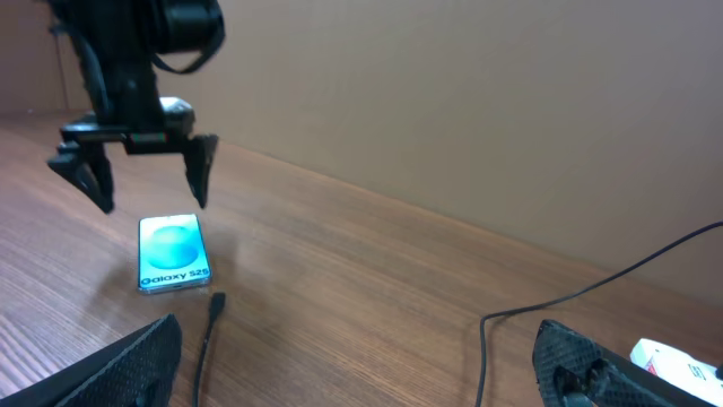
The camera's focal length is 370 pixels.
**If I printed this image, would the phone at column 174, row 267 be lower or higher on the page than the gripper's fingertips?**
The phone at column 174, row 267 is higher in the image.

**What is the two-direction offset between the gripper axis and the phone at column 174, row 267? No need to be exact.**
You'd move 20 cm to the left and 15 cm down.

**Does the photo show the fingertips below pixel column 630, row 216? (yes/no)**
Yes.

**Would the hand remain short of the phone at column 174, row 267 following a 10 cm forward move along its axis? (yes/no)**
Yes.

